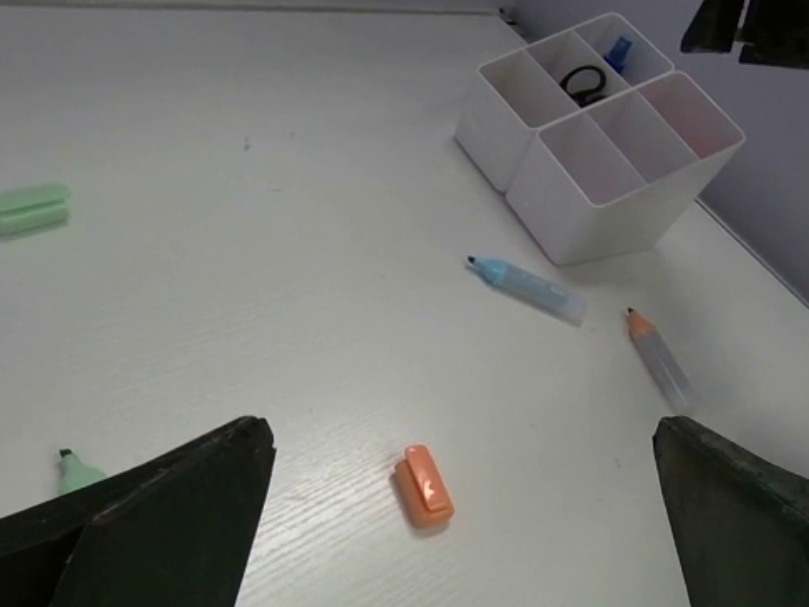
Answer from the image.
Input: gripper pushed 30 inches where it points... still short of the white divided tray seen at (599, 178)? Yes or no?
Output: no
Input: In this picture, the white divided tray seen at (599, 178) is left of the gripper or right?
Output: right
